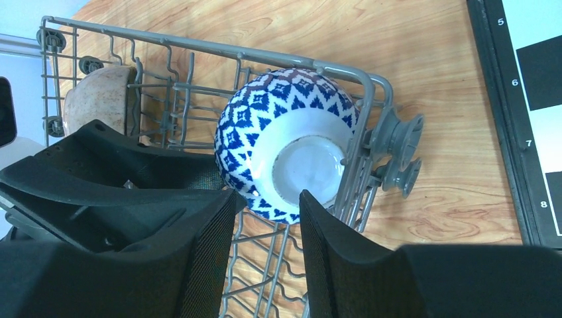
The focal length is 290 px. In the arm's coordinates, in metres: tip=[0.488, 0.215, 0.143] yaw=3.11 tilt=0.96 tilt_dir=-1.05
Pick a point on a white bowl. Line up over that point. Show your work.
White bowl: pixel (287, 122)
Spot straight below the gripper: (285, 189)
Offset right in the image ≈ -0.002 m
Offset up in the image ≈ 0.038 m
Image right, in the arm's axes = (cos(yaw), sin(yaw)) = (cos(3.11), sin(3.11)) = (-1.000, 0.032)
Image up, in the arm's axes = (-sin(yaw), cos(yaw)) = (-0.032, -1.000)
Move = offset right × image right + offset up × image up = -0.002 × (-1.000, 0.032) + 0.038 × (-0.032, -1.000) = (0.001, -0.038) m
New position = tip + move = (0.488, 0.215) + (0.001, -0.038) = (0.489, 0.177) m
Length of the move = √(0.001² + (-0.038)²) = 0.038 m
Lined up to begin with (within 0.02 m)? 0.038 ≥ 0.02, so no
